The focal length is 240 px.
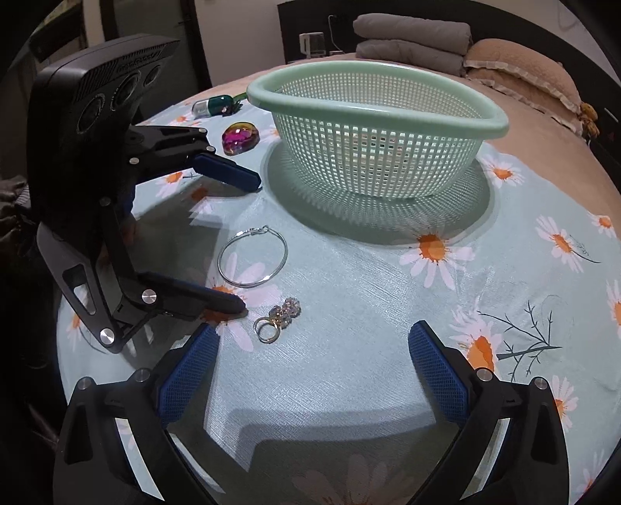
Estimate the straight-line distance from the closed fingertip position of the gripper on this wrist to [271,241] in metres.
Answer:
0.057

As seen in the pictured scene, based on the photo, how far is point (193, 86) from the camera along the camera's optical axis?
1293 millimetres

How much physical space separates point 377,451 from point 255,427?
52mm

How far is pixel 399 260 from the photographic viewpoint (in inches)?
5.16

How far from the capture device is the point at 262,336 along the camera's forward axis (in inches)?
4.31

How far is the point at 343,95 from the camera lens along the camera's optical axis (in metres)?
0.229

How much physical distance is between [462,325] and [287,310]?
0.300 feet

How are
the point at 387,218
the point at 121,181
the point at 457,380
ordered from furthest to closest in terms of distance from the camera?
the point at 387,218 > the point at 121,181 > the point at 457,380

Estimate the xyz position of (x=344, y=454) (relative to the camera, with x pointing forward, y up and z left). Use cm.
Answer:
(7.2, -7.9, -1.4)

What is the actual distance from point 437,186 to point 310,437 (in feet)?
0.542

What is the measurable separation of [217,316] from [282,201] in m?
0.094

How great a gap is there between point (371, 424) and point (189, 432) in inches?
3.23

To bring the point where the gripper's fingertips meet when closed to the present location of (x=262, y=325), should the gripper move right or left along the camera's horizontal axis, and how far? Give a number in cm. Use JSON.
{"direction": "left", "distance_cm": 2.4}

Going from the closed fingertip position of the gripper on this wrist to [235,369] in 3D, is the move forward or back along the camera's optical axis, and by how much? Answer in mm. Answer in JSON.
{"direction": "back", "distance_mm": 30}

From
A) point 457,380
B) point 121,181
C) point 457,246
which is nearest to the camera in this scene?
point 457,380

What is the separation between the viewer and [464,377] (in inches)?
2.45

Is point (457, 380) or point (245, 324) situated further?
point (245, 324)

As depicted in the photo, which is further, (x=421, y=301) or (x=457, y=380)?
(x=421, y=301)

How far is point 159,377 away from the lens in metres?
0.064

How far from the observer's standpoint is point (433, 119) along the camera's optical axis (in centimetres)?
8.3

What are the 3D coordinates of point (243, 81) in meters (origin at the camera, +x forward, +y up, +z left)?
(0.627, 0.602, 0.224)

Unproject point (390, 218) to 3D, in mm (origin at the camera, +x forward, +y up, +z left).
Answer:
(151, 26, -54)

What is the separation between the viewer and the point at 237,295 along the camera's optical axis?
12.6 cm

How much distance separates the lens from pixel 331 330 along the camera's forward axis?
0.360 feet

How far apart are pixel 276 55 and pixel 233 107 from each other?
206.5cm

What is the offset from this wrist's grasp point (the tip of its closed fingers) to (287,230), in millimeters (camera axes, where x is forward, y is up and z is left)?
(24, 54, 15)

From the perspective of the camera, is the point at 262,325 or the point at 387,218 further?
the point at 387,218
